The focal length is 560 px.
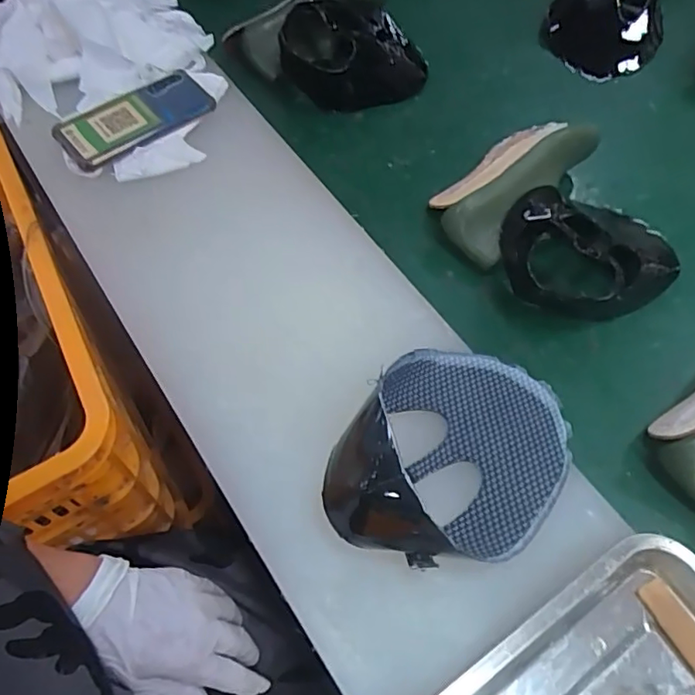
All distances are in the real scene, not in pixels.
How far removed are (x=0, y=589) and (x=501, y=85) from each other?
795mm

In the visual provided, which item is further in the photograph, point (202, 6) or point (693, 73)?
point (202, 6)

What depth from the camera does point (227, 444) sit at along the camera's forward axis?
1.530ft

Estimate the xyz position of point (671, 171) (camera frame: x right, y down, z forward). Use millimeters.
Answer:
(397, -216, 683)

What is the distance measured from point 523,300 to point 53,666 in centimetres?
50.7

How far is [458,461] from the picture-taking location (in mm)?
453

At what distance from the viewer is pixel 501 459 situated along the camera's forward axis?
0.456 m

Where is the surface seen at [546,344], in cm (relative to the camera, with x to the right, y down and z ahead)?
(20.4, -0.4, 57.1)

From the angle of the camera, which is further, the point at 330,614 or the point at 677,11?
the point at 677,11

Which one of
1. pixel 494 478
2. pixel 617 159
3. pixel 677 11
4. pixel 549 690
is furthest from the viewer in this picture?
pixel 677 11

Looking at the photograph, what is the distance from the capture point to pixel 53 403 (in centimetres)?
58.9

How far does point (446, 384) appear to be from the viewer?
478mm

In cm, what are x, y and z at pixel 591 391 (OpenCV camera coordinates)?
(23.8, 4.3, 54.2)

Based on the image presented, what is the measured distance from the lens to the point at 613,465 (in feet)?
1.668

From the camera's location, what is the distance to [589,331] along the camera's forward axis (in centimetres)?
58.2

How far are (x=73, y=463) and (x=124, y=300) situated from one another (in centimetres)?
15.3

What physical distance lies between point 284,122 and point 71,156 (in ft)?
0.819

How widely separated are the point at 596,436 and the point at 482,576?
191 mm

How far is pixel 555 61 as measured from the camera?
2.647ft

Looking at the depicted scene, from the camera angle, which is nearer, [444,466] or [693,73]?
[444,466]

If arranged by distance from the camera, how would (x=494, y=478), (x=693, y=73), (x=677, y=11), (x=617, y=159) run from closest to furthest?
(x=494, y=478), (x=617, y=159), (x=693, y=73), (x=677, y=11)

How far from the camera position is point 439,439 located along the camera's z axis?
459 millimetres

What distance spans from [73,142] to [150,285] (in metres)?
0.193
